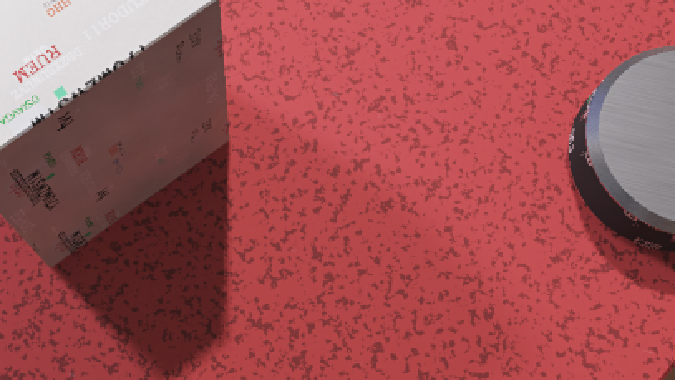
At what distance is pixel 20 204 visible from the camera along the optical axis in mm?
373

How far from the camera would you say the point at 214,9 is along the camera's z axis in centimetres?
34.7

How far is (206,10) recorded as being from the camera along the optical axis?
1.127 ft

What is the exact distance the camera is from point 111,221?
46.4 centimetres

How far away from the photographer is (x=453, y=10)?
50.9cm
